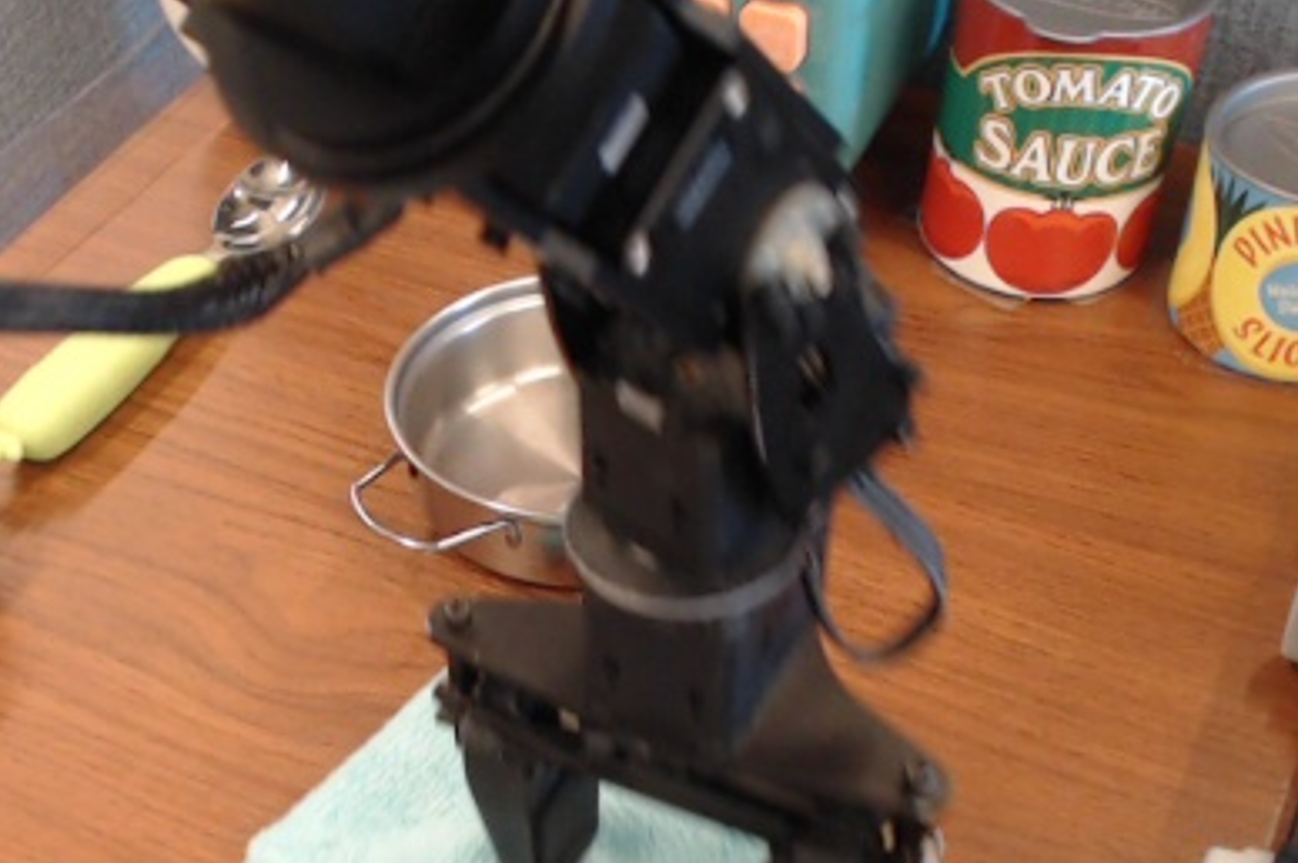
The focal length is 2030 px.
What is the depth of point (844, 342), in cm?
29.4
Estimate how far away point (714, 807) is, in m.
0.38
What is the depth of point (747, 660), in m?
0.34
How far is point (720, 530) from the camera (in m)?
0.31
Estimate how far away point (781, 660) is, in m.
0.37
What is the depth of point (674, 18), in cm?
23.5
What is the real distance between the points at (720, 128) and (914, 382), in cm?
8.9
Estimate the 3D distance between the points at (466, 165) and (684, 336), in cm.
6.2
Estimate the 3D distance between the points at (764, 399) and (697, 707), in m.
0.08
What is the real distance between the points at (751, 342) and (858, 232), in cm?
2.2
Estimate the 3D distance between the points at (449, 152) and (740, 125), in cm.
5.5
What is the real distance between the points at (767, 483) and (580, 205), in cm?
7.7
